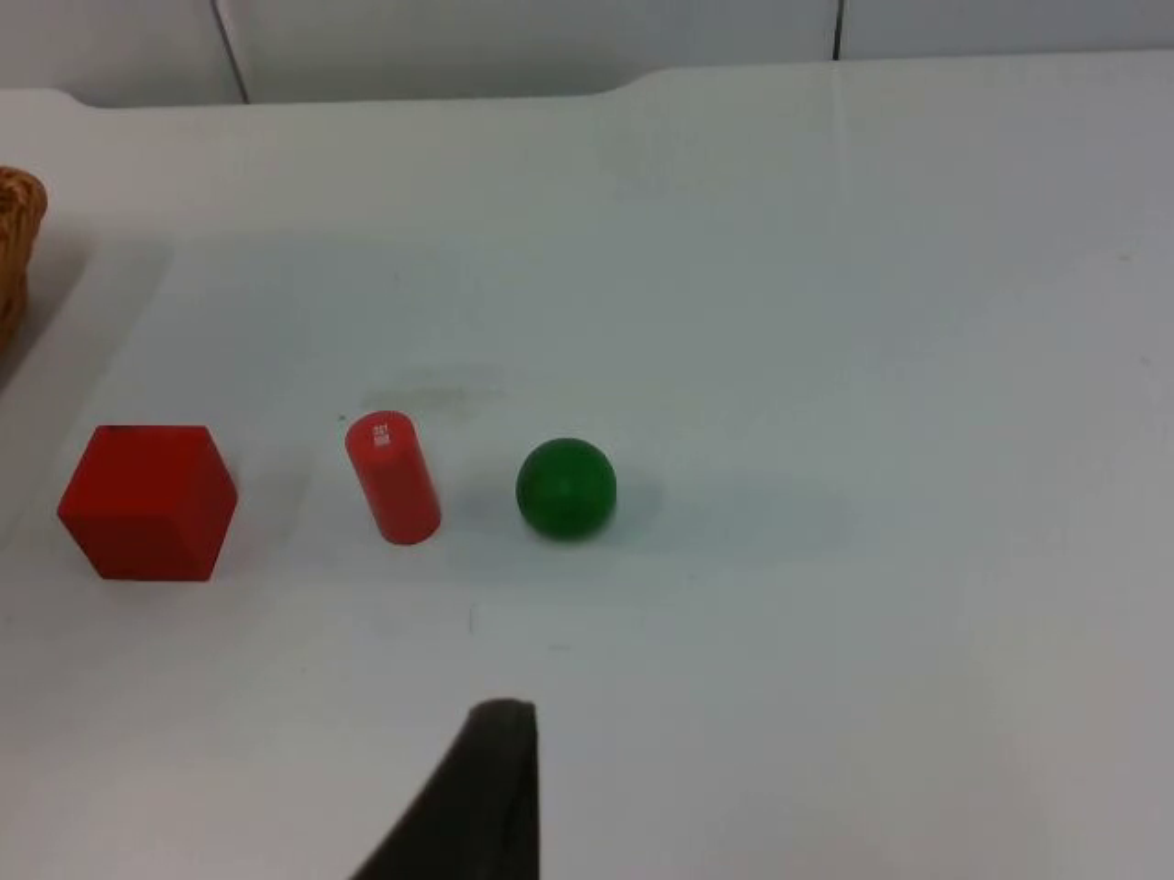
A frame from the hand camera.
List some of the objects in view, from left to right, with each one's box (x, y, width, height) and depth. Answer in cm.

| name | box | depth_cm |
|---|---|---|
| red cube | [59, 425, 178, 156] | 45.5 |
| red cylinder | [345, 411, 95, 133] | 45.0 |
| green ball | [515, 438, 101, 103] | 46.2 |

